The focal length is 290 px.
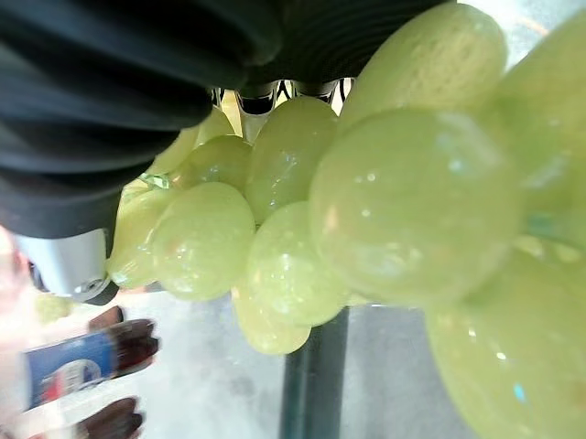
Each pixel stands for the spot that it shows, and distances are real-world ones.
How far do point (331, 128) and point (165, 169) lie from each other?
5.8 centimetres

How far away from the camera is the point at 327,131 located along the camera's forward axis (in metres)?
0.085

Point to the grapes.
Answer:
(403, 200)

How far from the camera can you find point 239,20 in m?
0.049

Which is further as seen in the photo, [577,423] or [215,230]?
[215,230]

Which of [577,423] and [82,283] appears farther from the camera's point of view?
[82,283]

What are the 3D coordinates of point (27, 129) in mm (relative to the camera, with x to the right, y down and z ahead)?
(-39, -16, 45)

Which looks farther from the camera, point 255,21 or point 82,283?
point 82,283

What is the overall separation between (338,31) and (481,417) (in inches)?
3.32

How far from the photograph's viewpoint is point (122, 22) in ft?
0.136

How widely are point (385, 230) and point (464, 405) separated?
0.040m

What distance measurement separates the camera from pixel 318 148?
0.084 metres

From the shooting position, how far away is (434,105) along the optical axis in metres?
0.062

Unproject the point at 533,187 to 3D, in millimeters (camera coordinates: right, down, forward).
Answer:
(46, -8, 53)

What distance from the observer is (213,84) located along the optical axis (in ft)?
0.187

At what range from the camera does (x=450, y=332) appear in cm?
5.8

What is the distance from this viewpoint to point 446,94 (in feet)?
0.197
